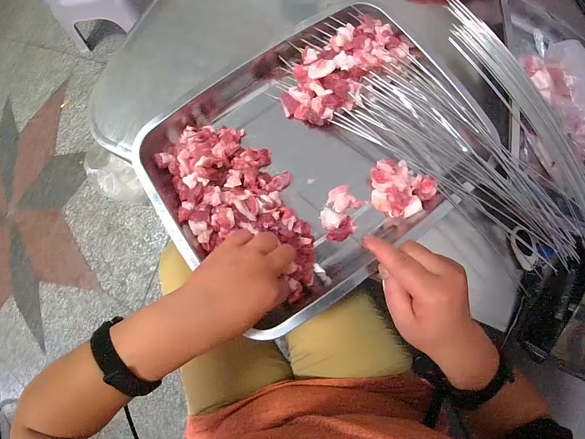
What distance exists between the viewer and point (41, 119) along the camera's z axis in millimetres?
949

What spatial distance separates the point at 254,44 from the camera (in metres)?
0.365

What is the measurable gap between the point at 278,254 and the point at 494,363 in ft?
0.753

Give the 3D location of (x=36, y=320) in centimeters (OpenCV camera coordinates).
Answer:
(-98.0, 40.7, 88.8)

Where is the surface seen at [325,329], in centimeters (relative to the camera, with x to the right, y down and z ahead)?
(4.3, 13.9, 38.3)

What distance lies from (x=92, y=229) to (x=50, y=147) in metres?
0.405

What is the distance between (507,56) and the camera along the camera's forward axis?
298mm

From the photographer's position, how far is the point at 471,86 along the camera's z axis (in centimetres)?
38.1

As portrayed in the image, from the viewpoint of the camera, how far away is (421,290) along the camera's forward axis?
0.211 meters

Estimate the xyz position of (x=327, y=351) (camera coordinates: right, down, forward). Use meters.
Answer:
(0.047, 0.172, 0.388)

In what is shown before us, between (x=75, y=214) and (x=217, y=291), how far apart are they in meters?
0.950

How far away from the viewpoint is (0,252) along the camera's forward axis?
0.931m

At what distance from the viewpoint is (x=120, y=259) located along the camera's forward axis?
87.5 centimetres

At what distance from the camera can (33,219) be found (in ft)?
3.029

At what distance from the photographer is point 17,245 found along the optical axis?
924 millimetres
